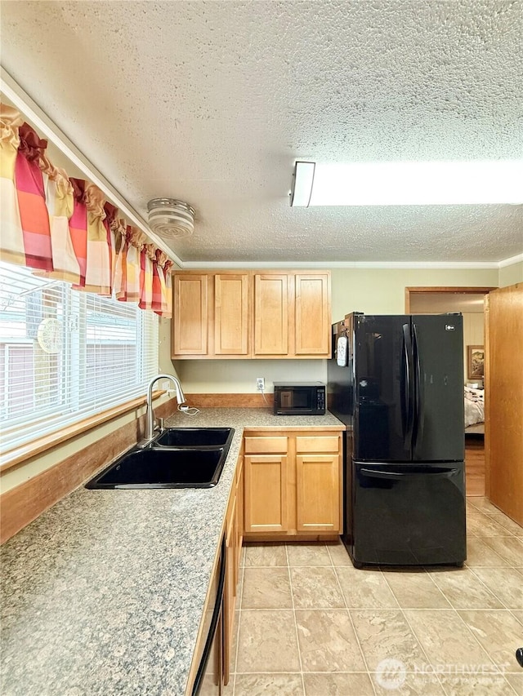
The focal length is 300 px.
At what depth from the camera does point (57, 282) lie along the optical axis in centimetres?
122

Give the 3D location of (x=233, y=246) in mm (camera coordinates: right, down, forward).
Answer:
(-230, -835, 2477)

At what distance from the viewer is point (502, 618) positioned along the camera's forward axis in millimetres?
1680

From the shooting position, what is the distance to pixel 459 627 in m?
1.63

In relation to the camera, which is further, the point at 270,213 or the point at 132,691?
the point at 270,213

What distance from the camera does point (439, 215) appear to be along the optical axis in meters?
1.89

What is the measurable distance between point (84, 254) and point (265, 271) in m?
1.75

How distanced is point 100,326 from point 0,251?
87cm

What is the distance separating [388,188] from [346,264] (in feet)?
4.71

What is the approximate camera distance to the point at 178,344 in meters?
2.71

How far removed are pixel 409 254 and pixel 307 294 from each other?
1003 millimetres

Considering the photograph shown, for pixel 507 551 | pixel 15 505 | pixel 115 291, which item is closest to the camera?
pixel 15 505

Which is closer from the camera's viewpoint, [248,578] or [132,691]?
[132,691]

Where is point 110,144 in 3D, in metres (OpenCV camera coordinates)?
(-0.61, -0.83, 1.23)

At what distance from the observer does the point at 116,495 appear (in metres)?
1.23

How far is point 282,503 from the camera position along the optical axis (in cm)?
232

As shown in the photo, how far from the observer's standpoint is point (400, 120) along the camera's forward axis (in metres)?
1.10

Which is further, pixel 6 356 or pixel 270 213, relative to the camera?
pixel 270 213

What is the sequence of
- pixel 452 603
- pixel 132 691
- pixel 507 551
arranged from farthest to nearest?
pixel 507 551 → pixel 452 603 → pixel 132 691

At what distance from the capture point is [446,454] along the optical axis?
80.5 inches

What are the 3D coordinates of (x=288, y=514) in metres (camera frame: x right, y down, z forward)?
(0.20, 1.27, 2.31)

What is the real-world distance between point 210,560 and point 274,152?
1488mm

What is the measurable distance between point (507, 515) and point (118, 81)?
3920 mm
